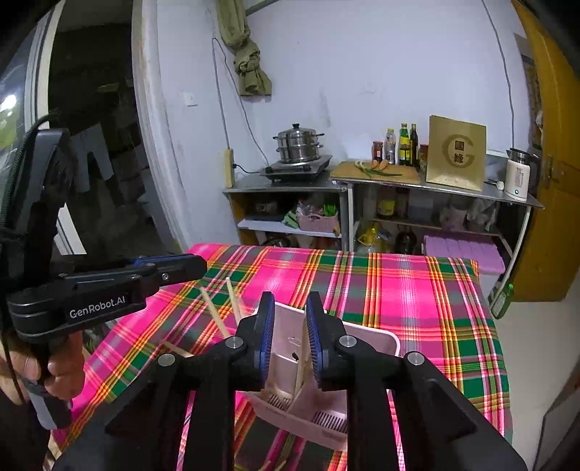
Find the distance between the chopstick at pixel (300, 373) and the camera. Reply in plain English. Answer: Its depth is about 7.0 inches.
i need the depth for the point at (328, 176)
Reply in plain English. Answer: Its depth is about 45.4 inches.
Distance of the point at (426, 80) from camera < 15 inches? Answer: nope
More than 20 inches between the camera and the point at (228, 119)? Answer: yep
